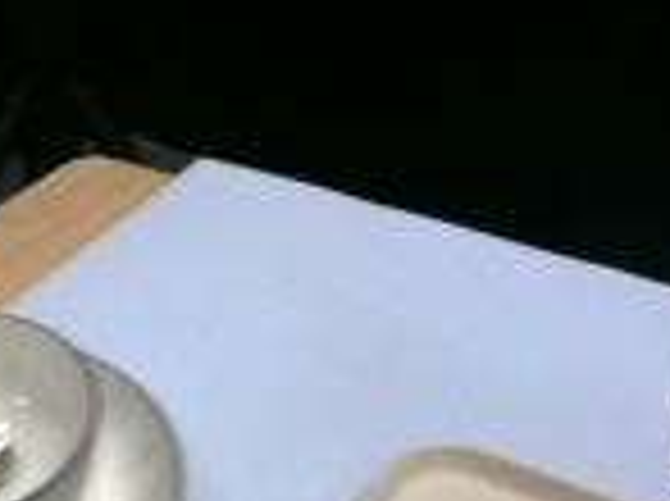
The real-world distance between the spot at pixel [376, 220] and the spot at pixel [348, 498] is approximately 9.3 in.
Of the spot at pixel [335, 494] and the spot at pixel [52, 193], the one farther from the camera is the spot at pixel [52, 193].
The spot at pixel [348, 498] lies at roughly 16.4 in from the camera.
The spot at pixel [471, 457] and the spot at pixel [467, 425] sit about 1.4 in from each other.
The image puts the spot at pixel [70, 189] at a depth of 26.0 in.
The spot at pixel [467, 425] appears at a camera distance of 18.3 in.
